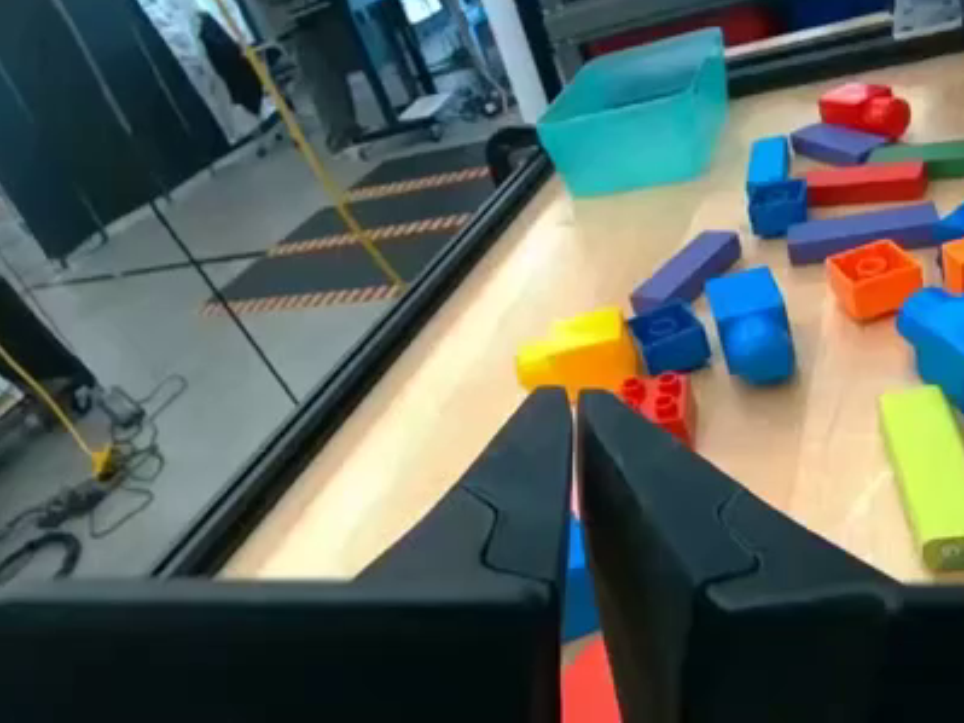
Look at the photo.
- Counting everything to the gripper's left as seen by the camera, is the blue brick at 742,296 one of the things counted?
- no
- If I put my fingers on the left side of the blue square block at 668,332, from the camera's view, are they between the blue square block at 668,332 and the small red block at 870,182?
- no
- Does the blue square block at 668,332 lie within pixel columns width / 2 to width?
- yes
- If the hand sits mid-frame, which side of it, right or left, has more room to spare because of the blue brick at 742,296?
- left
